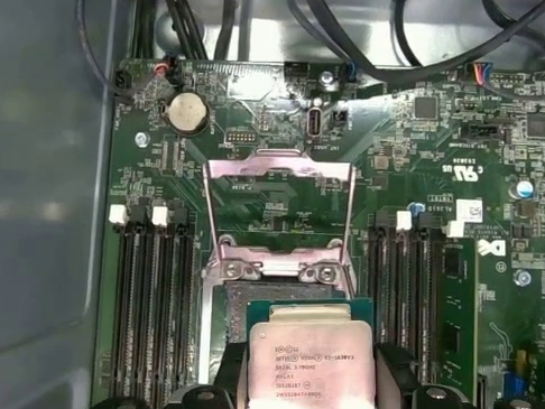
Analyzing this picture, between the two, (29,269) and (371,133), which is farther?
(371,133)

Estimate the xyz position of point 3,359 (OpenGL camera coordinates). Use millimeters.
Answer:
(-94, -54, -159)

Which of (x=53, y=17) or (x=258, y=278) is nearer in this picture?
(x=53, y=17)

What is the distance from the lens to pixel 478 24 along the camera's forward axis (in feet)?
0.795

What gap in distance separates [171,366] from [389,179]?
0.143 meters

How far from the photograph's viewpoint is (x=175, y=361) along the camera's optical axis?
0.221m

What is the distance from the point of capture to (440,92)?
22.7cm

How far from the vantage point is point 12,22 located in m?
0.154

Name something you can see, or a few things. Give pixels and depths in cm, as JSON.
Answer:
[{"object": "cpu cover", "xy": [279, 165], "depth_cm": 22.7}, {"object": "green circuit board", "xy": [434, 157], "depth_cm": 22.5}]

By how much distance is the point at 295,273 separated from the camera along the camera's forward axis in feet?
0.716

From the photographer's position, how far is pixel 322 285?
0.217 meters

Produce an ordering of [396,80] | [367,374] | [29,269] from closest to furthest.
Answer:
1. [367,374]
2. [29,269]
3. [396,80]

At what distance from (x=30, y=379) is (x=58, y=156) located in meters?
0.090

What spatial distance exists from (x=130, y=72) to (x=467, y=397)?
22.4cm

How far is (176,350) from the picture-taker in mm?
221

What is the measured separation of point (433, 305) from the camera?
214 millimetres

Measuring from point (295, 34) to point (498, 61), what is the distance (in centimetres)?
11.4

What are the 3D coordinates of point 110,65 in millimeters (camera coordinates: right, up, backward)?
(-84, 72, -229)
